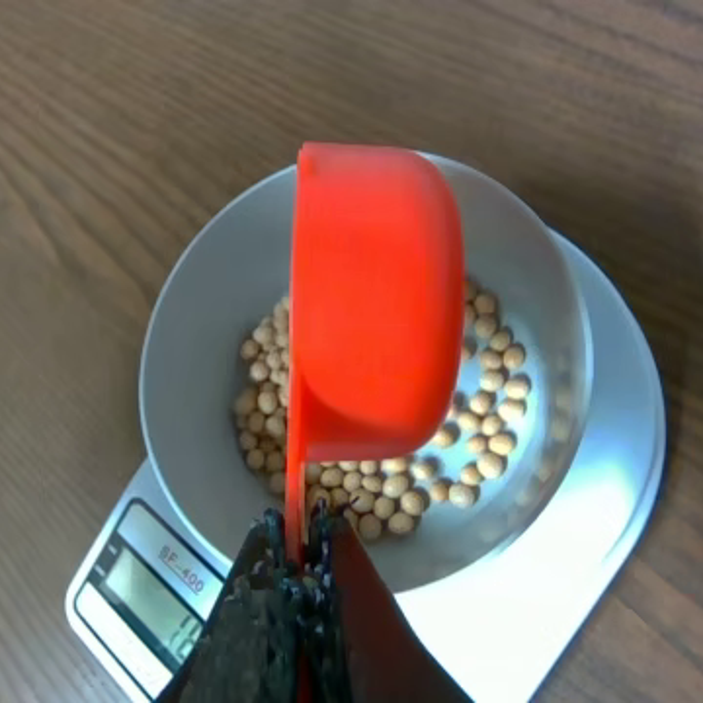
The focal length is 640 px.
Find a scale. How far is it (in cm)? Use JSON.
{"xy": [498, 616], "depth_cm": 18.0}
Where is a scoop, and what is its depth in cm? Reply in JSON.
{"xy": [377, 231], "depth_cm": 9.7}
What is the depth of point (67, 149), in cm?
34.1
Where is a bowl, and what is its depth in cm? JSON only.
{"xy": [225, 286], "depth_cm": 19.9}
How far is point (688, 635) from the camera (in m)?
0.19
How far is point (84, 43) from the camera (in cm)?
35.9
